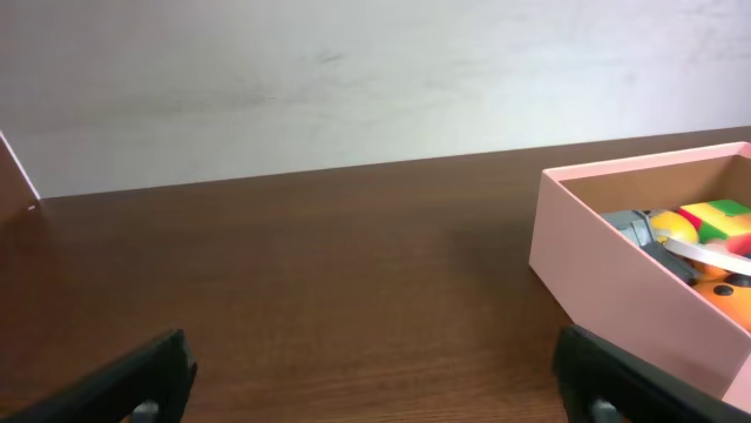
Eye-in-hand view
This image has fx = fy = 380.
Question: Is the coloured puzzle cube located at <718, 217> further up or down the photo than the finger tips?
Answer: up

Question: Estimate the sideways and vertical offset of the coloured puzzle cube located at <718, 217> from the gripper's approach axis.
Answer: 294 mm right, then 74 mm down

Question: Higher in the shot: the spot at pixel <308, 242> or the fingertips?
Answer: the spot at pixel <308, 242>

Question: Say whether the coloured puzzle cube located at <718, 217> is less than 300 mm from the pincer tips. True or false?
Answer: false

